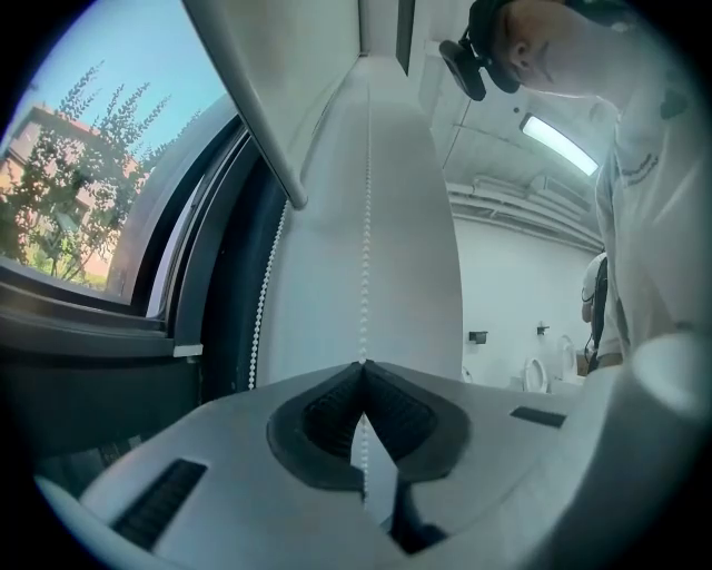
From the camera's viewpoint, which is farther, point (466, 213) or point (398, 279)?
point (466, 213)

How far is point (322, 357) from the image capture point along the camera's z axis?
16.6 centimetres

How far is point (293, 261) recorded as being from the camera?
0.193 m

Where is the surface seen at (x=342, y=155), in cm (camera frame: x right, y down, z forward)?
(-2.6, -20.9, 23.4)

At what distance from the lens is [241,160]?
6.02 inches

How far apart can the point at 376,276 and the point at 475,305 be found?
6.462 ft

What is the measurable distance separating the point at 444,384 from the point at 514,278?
2.504 meters

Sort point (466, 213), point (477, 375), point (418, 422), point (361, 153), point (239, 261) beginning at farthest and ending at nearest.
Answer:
point (466, 213) → point (477, 375) → point (361, 153) → point (239, 261) → point (418, 422)

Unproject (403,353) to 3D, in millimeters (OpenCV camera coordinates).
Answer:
(46, 71, 160)

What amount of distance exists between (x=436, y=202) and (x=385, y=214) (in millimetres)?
74

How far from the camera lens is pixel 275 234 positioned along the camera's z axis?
0.194 meters

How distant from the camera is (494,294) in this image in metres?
1.652

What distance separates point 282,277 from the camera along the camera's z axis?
0.189 meters

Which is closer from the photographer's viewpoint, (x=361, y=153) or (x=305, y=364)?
(x=305, y=364)

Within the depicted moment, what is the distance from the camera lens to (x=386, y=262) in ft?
0.605

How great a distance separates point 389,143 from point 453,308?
0.281 metres

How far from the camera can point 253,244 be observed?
6.52 inches
